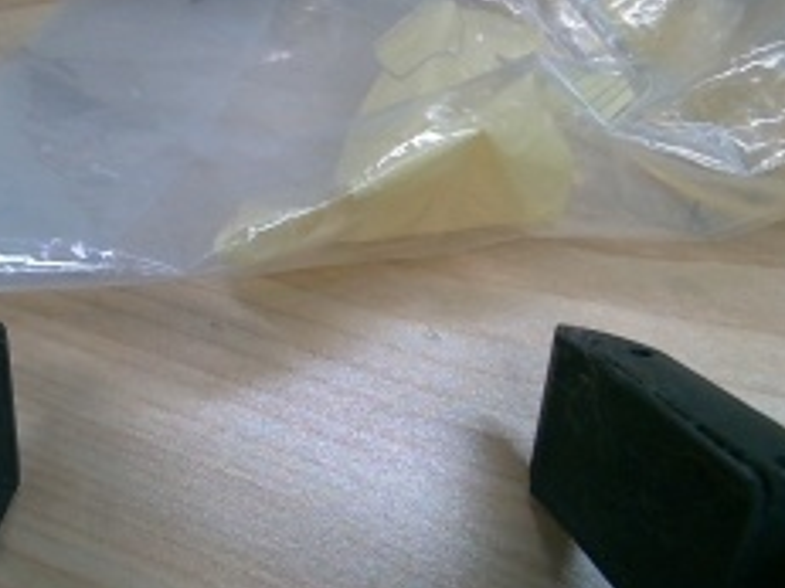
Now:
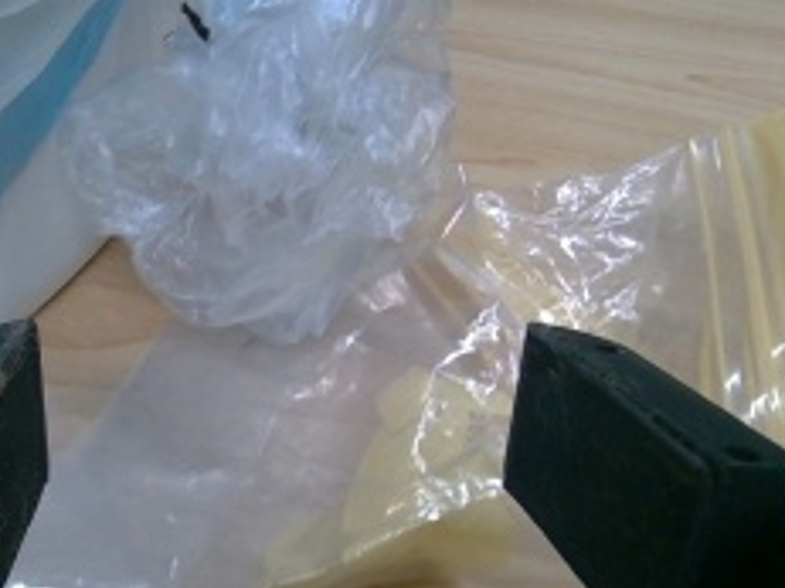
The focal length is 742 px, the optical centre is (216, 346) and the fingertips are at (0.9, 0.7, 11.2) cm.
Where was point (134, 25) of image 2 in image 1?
out of view
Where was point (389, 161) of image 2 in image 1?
out of view
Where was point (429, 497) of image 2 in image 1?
[460, 123]
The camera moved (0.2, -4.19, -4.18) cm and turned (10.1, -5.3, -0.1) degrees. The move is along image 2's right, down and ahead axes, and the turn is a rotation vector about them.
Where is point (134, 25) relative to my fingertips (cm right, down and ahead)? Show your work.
In image 1: out of view, so can't triangulate
Estimated depth ≈ 18.6 cm
Right of the camera = (x - centre x) · depth / focal length = (134 - 216) · 18.6 / 742 = -2.1 cm
Down from the camera = (y - centre y) · depth / focal length = (25 - 346) · 18.6 / 742 = -8.0 cm
From the fingertips = (right, down, depth) - fingertips = (-2.1, -8.0, 18.6) - (0.9, 0.7, 11.2) = (-3.0, -8.7, 7.4) cm
Would closing now pinch that exact spot? no
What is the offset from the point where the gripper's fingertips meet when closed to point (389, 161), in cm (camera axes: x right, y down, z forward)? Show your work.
In image 1: out of view, so can't triangulate
Estimated depth ≈ 14.2 cm
Right of the camera = (x - centre x) · depth / focal length = (389 - 216) · 14.2 / 742 = 3.3 cm
Down from the camera = (y - centre y) · depth / focal length = (161 - 346) · 14.2 / 742 = -3.5 cm
From the fingertips = (right, down, depth) - fingertips = (3.3, -3.5, 14.2) - (0.9, 0.7, 11.2) = (2.4, -4.2, 3.0) cm
Would closing now pinch that exact spot? no
